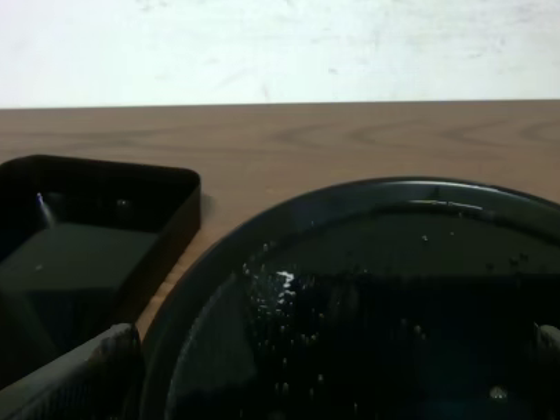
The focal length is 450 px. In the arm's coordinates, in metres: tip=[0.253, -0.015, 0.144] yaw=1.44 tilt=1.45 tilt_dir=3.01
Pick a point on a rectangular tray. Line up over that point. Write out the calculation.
Rectangular tray: at (32, 261)
Going straight down, the gripper lands: below the image
Offset right in the image ≈ -0.236 m
Offset up in the image ≈ 0.202 m
Image right, in the arm's axes = (cos(yaw), sin(yaw)) = (cos(1.44), sin(1.44)) = (0.130, 0.991)
Image up, in the arm's axes = (-sin(yaw), cos(yaw)) = (-0.991, 0.130)
Move = offset right × image right + offset up × image up = -0.236 × (0.130, 0.991) + 0.202 × (-0.991, 0.130) = (-0.231, -0.208) m
Goal = tip + move = (0.253, -0.015) + (-0.231, -0.208) = (0.022, -0.223) m
Length of the move = √((-0.231)² + (-0.208)²) = 0.311 m
Lined up to begin with (within 0.02 m)? 0.311 ≥ 0.02, so no
